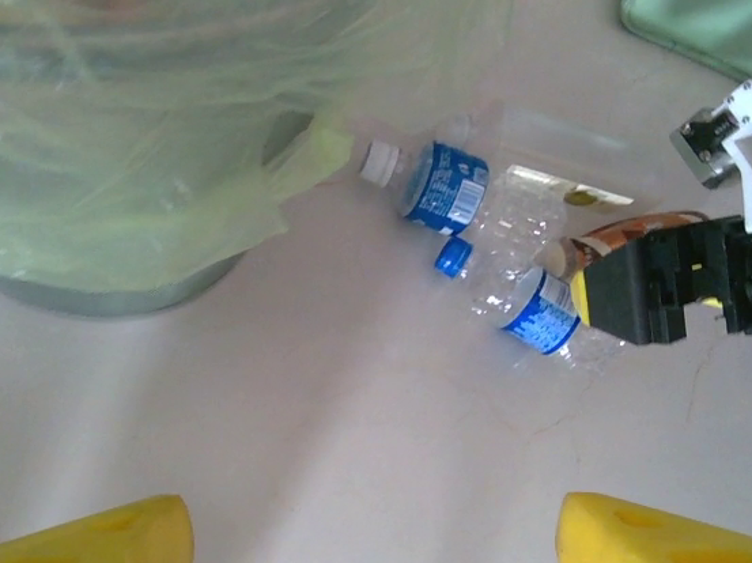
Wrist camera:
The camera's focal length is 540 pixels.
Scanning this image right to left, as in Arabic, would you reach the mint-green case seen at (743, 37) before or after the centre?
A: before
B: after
A
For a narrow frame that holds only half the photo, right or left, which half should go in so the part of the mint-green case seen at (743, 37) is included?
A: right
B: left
A
